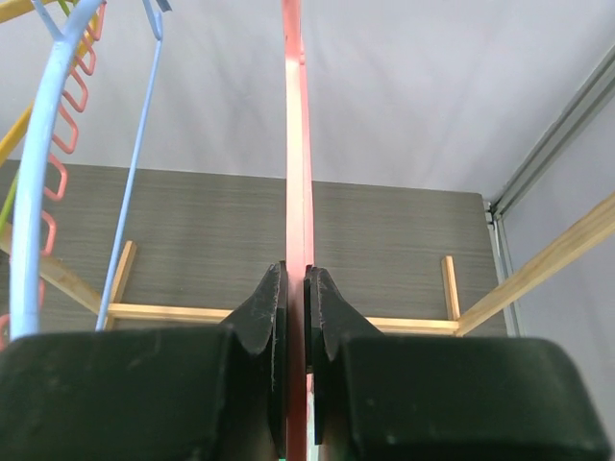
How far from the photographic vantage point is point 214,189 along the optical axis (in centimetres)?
79.4

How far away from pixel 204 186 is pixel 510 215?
0.645 meters

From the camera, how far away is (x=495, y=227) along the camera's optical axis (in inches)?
30.92

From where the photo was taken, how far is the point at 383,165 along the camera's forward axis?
29.61 inches

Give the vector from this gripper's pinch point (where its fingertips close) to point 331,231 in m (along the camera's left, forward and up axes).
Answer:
(-0.046, 0.598, 0.014)

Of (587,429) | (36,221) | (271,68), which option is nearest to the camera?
(587,429)

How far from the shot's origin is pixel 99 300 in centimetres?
59.2

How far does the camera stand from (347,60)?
55.5 centimetres

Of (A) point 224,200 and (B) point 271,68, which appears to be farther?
(A) point 224,200

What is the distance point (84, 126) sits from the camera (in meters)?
0.719

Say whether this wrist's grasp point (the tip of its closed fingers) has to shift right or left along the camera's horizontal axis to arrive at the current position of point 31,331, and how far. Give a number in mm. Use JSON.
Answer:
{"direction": "left", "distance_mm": 111}

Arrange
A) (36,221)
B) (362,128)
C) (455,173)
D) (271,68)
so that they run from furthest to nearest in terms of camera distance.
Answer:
(455,173)
(362,128)
(271,68)
(36,221)

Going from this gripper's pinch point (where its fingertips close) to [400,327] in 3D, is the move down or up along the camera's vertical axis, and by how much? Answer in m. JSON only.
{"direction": "down", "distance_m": 0.142}

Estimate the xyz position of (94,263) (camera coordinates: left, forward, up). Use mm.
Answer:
(402, 700, -63)

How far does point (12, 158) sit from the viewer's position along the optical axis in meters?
0.823

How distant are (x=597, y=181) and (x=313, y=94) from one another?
448mm

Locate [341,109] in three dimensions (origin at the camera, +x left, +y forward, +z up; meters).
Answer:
(-0.055, 0.638, 0.204)

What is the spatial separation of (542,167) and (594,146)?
0.114 metres

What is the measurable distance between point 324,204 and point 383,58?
1.039 ft

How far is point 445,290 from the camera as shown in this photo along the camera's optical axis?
689mm

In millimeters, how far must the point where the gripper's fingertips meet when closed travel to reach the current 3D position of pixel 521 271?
387

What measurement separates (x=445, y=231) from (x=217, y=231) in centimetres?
45.4

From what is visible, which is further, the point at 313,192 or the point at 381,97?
the point at 313,192

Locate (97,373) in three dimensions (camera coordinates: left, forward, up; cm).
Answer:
(1.8, 3.2, -1.2)

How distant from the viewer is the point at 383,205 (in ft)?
2.571

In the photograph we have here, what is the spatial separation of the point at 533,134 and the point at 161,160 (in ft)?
2.354

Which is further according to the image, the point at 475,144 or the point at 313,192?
the point at 313,192
